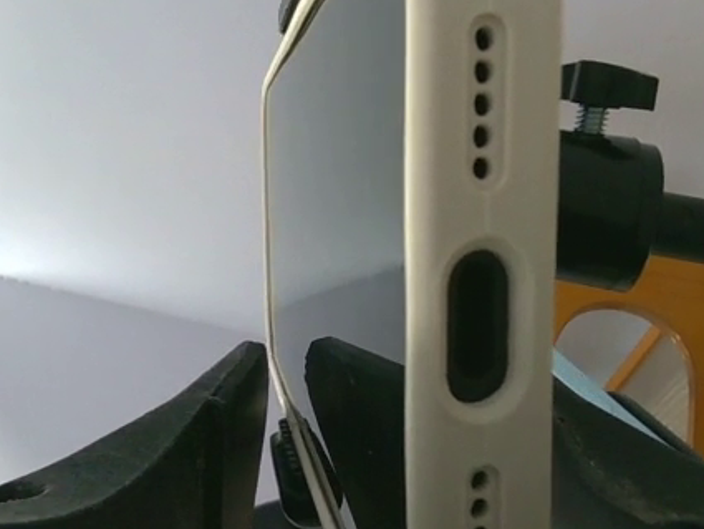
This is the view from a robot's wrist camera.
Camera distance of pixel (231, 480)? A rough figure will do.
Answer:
Around 0.11 meters.
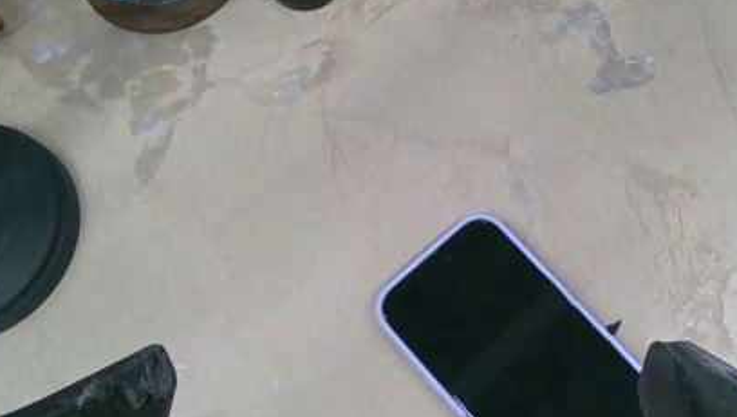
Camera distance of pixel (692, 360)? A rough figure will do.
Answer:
Around 0.13 meters.
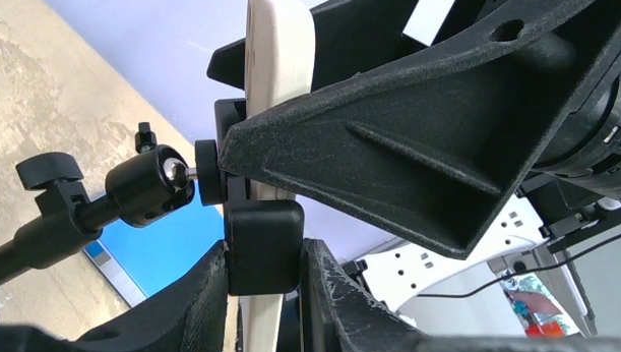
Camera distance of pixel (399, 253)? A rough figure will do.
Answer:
Around 0.47 meters.
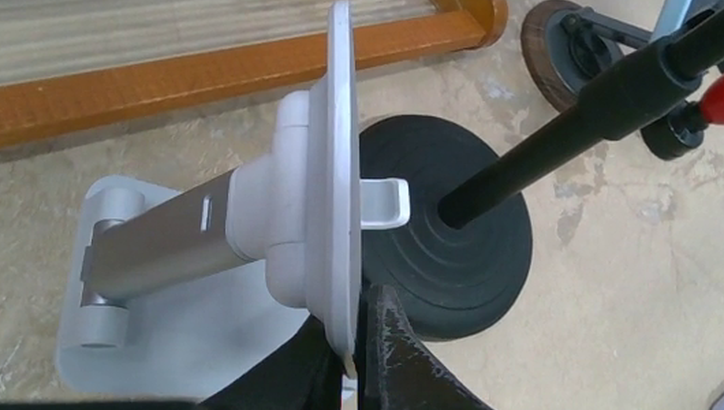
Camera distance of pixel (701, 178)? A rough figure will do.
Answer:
Around 0.41 meters.
